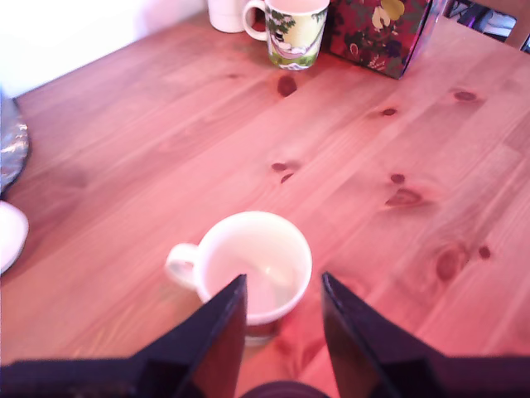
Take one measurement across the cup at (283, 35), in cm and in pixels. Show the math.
Physical size ≈ 10.1 cm
Edge pixels: (249, 35), (322, 35)
Size in the image = 322 − 249 = 73 px
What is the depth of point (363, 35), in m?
0.480
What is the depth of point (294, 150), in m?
0.423
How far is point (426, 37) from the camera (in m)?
0.491
